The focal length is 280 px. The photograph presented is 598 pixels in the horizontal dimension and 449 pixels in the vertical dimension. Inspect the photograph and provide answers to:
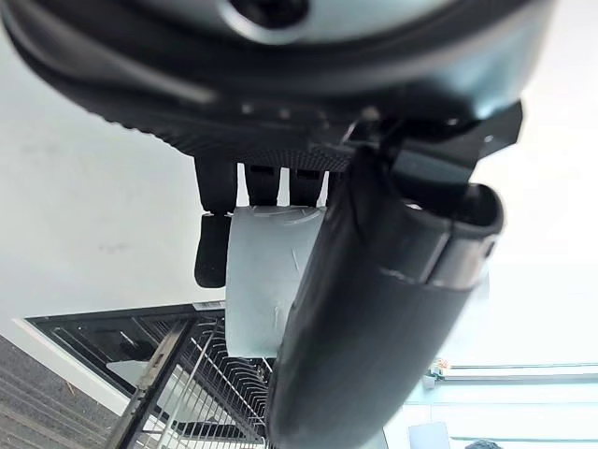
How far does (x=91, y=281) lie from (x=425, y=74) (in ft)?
1.72

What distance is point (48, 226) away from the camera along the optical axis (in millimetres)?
358

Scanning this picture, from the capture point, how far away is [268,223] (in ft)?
0.37

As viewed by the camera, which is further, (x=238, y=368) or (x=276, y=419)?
(x=238, y=368)

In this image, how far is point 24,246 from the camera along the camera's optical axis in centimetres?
39.6

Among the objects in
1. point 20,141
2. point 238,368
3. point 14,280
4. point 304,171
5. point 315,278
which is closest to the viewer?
point 315,278

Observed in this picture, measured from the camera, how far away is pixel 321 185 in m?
0.14

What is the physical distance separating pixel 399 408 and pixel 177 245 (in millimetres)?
331

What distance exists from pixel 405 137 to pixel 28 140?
0.38 metres

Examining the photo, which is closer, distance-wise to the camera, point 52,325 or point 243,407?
point 52,325

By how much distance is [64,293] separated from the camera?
1.517ft

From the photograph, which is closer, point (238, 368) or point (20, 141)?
point (20, 141)

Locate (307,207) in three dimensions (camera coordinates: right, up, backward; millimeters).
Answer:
(-1, 13, -127)

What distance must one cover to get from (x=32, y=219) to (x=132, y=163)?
199 millimetres

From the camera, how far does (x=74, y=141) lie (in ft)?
0.88

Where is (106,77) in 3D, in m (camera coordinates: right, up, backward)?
(-0.030, 0.023, -0.041)

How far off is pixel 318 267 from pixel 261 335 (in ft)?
0.19

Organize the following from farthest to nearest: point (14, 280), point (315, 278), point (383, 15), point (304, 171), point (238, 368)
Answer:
1. point (238, 368)
2. point (14, 280)
3. point (304, 171)
4. point (315, 278)
5. point (383, 15)

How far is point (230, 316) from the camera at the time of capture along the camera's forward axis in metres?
0.11

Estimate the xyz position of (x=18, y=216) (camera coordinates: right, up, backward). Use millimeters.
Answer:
(-366, 24, -355)

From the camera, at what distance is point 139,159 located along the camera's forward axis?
0.27 metres

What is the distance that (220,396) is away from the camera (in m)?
0.66

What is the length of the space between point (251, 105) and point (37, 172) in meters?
0.38
